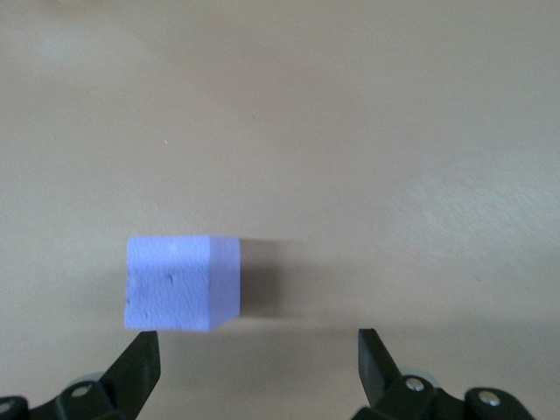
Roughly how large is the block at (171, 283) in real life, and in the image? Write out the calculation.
Physical size ≈ 7.8 cm
Edge pixels: (128, 283), (240, 283)
Size in the image = 240 - 128 = 112 px
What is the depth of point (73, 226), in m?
0.298
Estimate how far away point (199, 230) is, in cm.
27.3
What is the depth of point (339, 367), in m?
0.240
